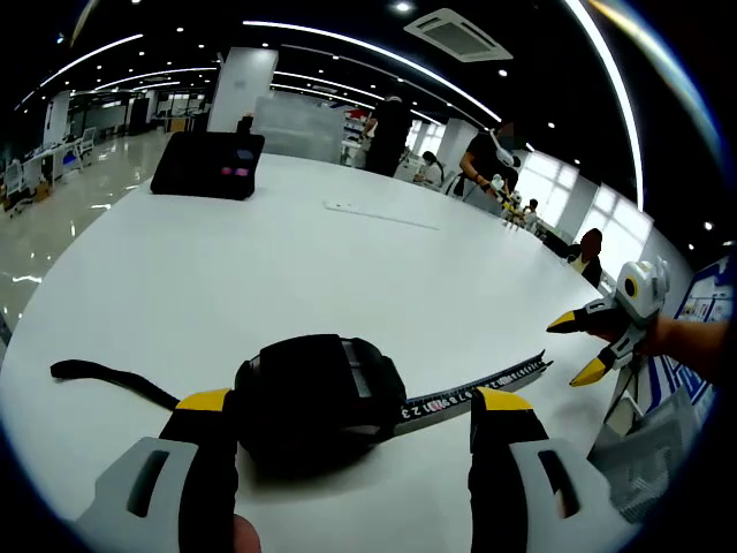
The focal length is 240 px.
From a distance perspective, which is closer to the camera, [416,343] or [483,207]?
[416,343]

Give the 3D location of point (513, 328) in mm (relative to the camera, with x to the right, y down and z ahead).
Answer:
(239, 79, 328)

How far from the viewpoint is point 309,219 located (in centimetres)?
42.5

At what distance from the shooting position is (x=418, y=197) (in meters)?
0.92

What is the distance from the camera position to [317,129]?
1001mm

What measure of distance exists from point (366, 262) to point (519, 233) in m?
1.40

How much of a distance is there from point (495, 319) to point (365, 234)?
270mm

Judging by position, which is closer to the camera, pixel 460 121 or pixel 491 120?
pixel 491 120

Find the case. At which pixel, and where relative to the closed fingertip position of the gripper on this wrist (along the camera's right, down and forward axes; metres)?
(321, 398), offset (-0.019, -0.014, -0.033)

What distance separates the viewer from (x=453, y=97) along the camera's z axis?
13.411 ft

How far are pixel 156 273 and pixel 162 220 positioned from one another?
0.15 m

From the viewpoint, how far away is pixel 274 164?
74.5cm

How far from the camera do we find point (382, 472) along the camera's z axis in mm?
128

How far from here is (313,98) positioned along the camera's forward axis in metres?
5.17

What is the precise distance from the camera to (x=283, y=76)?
4460mm

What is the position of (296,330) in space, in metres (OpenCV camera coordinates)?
(-0.061, 0.047, 0.216)

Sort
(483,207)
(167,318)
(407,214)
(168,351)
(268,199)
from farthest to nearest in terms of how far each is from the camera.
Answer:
(483,207) → (407,214) → (268,199) → (167,318) → (168,351)

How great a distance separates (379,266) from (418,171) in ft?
10.59
